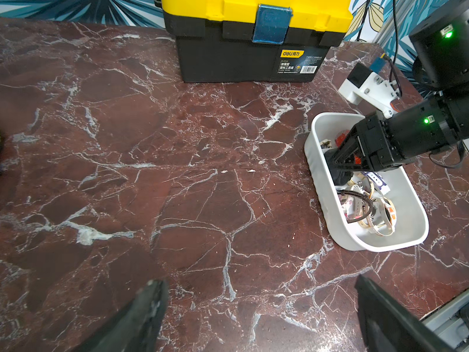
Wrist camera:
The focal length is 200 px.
Query: how far in front of the tool tip is the storage box seen at [241, 40], along the approach
[inches] Digits only.
Result: 15
Query: From the wrist cam's point of view, where is the storage box seen at [241, 40] relative to the gripper's aim, horizontally and vertically in inches?
Result: left by 1, up by 5
